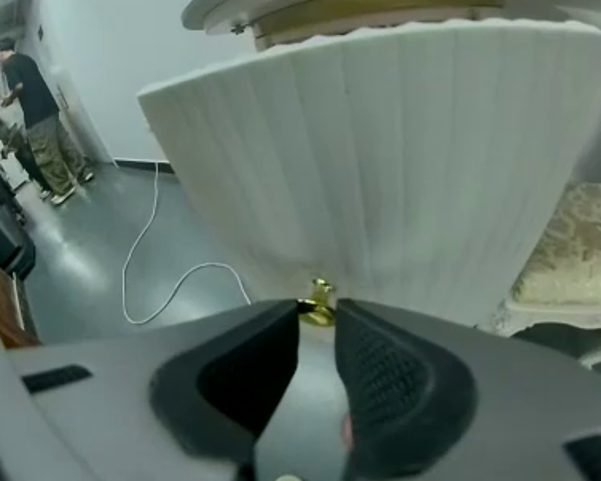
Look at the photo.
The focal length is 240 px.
> Distance of the surface at [136, 246] from the lens? Tell me briefly.
I'd say 45.5 in.
> Find the distance between the surface at [121, 70] and the camera. Tell me briefly.
Close to 42.8 in.
> Please verify whether the lens is less than 110 in from the surface at [109, 121]. Yes or no?
Yes
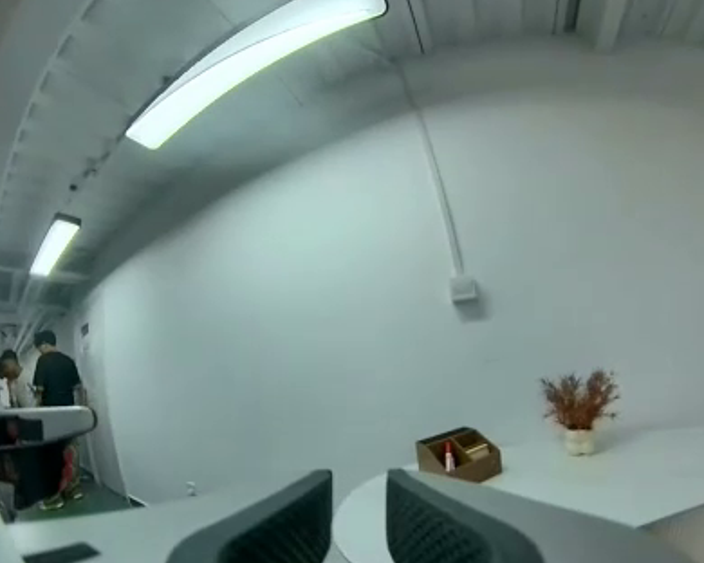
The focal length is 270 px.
> Distance of the surface at [376, 181] from the lens? Tell me briefly.
I'd say 46.7 in.
> Find the distance between the surface at [219, 379] and the camera. Tell me briefly.
Close to 52.0 in.
> Please verify whether the lens is less than 30 in from the surface at [277, 98]. Yes or no?
No
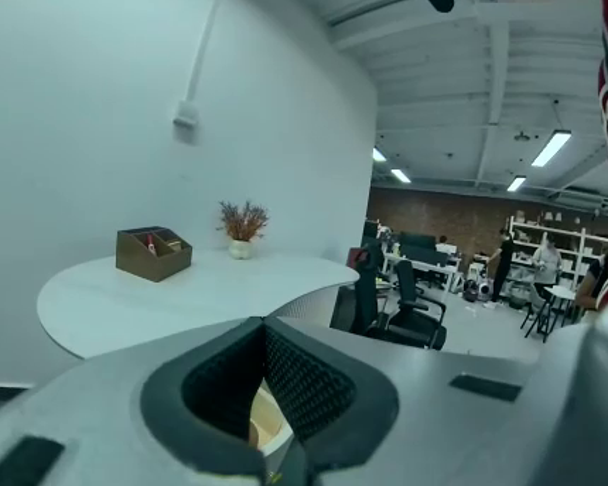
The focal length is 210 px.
> Distance of the surface at [301, 55] from the lens? Tell me briefly.
I'd say 43.6 in.
> Find the distance between the surface at [424, 187] and the camera. Tell me briefly.
Close to 205.4 in.
> Please verify whether the lens is less than 10 in from the surface at [159, 311]. Yes or no?
No
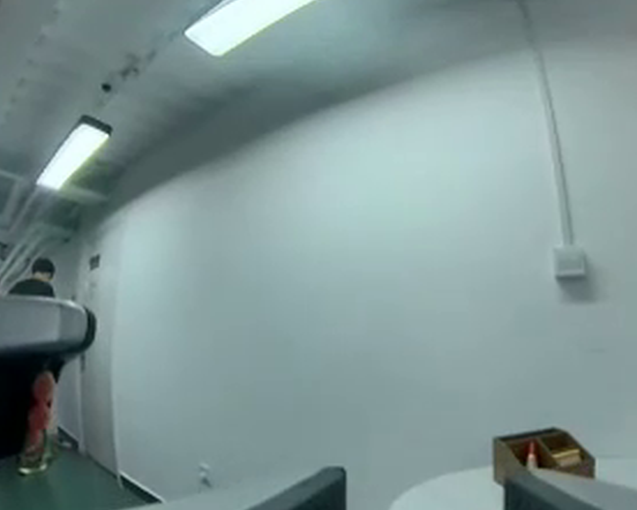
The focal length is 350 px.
> Distance of the surface at [455, 453] from the lens? Tell me briefly.
I'd say 36.3 in.
> Find the distance between the surface at [580, 65] and the camera. Tell me briefly.
Close to 36.5 in.
> Please verify whether the lens is less than 30 in from the surface at [328, 146]. Yes or no?
No
